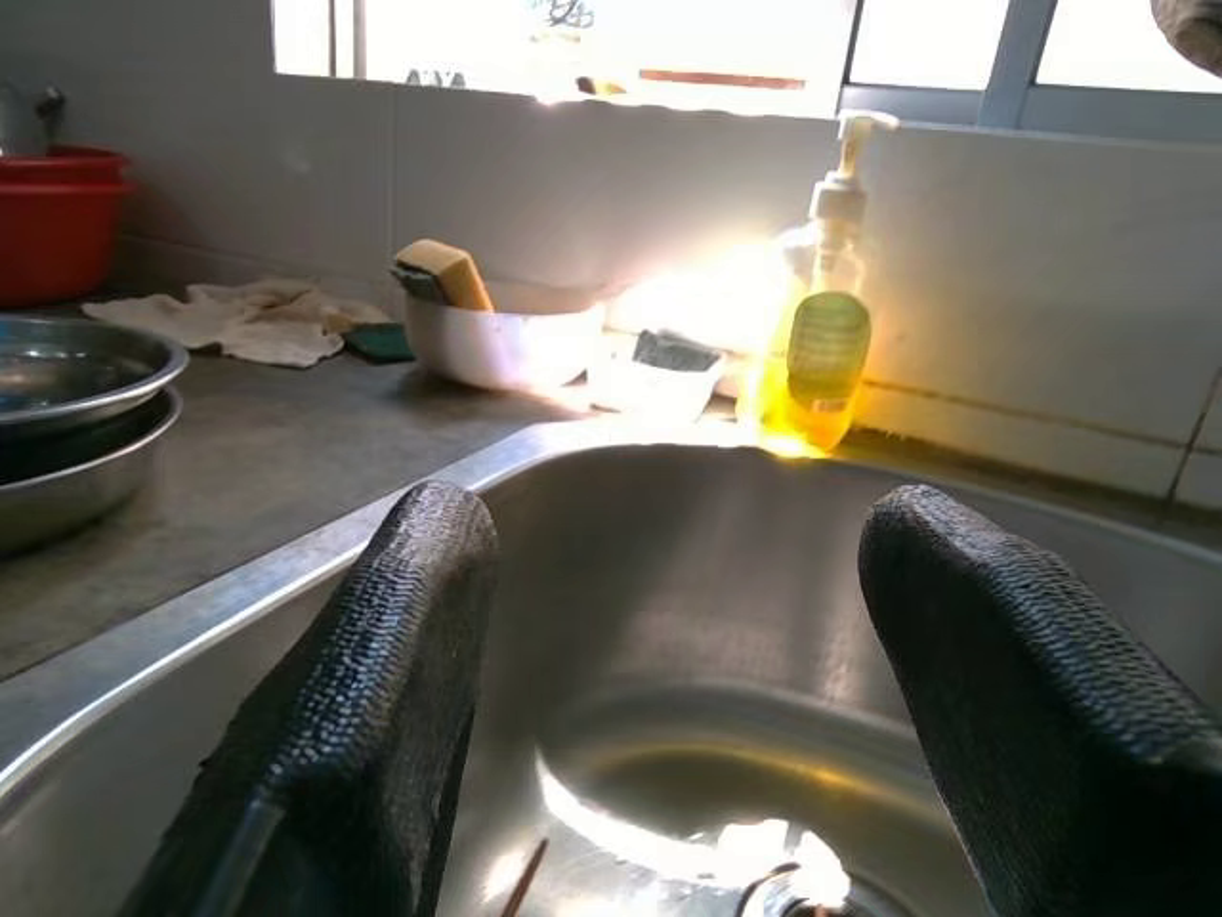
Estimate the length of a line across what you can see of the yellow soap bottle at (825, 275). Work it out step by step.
Physical span ~ 18.7 cm
Endpoints: (786, 447), (863, 114)
Span in pixels = sqrt((863 - 786)**2 + (447 - 114)**2) = 342 px
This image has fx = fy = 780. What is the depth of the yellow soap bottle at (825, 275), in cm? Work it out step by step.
Depth = focal length * physical span / span in pixels = 780 * 18.7 / 342 = 42.6 cm
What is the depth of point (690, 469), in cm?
45.8
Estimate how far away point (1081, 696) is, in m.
0.060
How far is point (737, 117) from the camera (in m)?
0.492
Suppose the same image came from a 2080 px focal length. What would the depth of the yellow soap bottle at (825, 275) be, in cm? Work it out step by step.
Depth = focal length * physical span / span in pixels = 2080 * 18.7 / 342 = 113.7 cm
